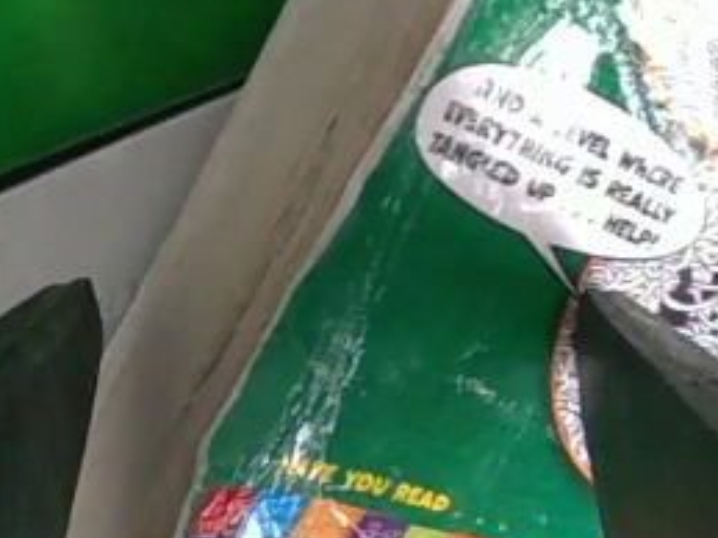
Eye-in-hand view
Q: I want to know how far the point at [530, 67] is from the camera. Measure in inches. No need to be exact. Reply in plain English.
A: About 5 in from the camera.
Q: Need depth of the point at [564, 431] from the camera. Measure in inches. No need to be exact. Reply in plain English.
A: It's about 6 in away.
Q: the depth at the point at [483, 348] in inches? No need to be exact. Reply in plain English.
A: Looks like 6 in.
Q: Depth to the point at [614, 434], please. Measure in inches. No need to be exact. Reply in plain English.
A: It's roughly 5 in from the lens.
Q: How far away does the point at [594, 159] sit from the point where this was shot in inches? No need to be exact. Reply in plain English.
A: Somewhere near 5 in.
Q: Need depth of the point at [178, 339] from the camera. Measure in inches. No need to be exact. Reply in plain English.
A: About 6 in from the camera.
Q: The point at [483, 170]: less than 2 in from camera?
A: no
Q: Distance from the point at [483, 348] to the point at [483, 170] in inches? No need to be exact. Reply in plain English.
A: Estimated: 1 in.
